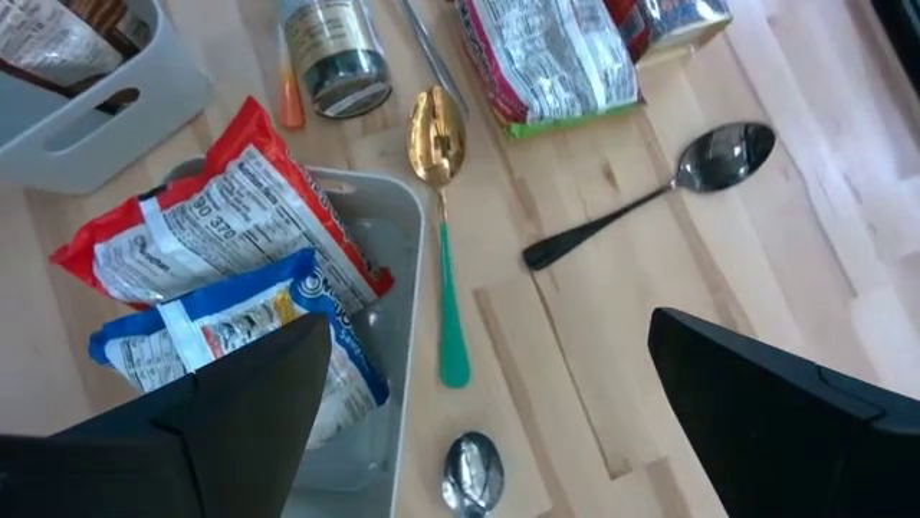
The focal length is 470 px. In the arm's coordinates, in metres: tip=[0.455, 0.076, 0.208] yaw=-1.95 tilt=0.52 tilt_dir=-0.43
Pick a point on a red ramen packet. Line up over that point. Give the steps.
Red ramen packet: at (217, 216)
Going straight down, the gripper lands at: (462, 335)
Gap right in the image ≈ -0.118 m
Gap up in the image ≈ 0.053 m
Image right, in the arm's axes = (cos(yaw), sin(yaw)) = (cos(-1.95), sin(-1.95)) = (-0.370, -0.929)
Image up, in the arm's axes = (-sin(yaw), cos(yaw)) = (0.929, -0.370)
Move = gap right × image right + gap up × image up = -0.118 × (-0.370, -0.929) + 0.053 × (0.929, -0.370) = (0.093, 0.090) m
Target = tip + move = (0.455, 0.076) + (0.093, 0.090) = (0.548, 0.166) m
Length of the move = √(0.093² + 0.090²) = 0.129 m
Lined up to begin with (within 0.02 m)? 0.129 ≥ 0.02, so no
